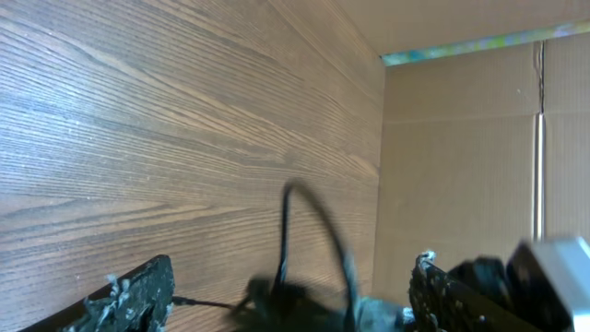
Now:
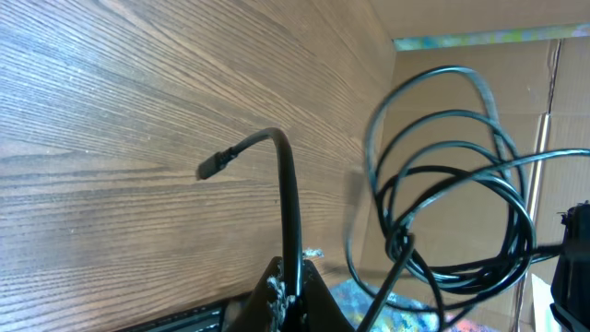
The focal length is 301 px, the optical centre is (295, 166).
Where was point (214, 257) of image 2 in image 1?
[221, 289]
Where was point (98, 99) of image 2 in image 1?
[96, 147]
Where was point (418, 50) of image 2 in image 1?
[407, 63]
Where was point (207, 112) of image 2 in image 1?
[203, 147]
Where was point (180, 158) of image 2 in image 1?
[179, 194]
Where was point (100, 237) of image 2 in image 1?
[105, 280]
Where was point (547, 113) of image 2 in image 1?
[540, 113]
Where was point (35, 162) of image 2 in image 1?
[39, 214]
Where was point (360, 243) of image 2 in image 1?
[370, 259]
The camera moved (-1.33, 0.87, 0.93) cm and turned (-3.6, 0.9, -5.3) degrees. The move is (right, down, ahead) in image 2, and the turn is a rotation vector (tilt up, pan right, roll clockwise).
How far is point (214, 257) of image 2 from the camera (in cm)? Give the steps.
Match in image 1: (221, 289)
Lens distortion: small
With the camera's turn undone = (221, 289) rotated by (3.6, -0.9, 5.3) degrees = (208, 261)
Shift in x = 208 - 214 = -6 px, too small to triangulate
Estimated depth: about 47.5 cm
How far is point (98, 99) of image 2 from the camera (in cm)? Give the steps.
Match in image 1: (96, 147)
Lens distortion: small
With the camera's turn undone = (96, 147) rotated by (3.6, -0.9, 5.3) degrees = (91, 109)
Shift in y = 109 - 99 = 10 px
Pixels from centre = 109 - 166 = -57 px
Depth = (focal length * move down - pixels from centre * move ahead) / shift = (301 * 0.87 - (-57) * 0.93) / 10 = (261.87 - (-53.01)) / 10 = 314.88 / 10 = 31.5 cm
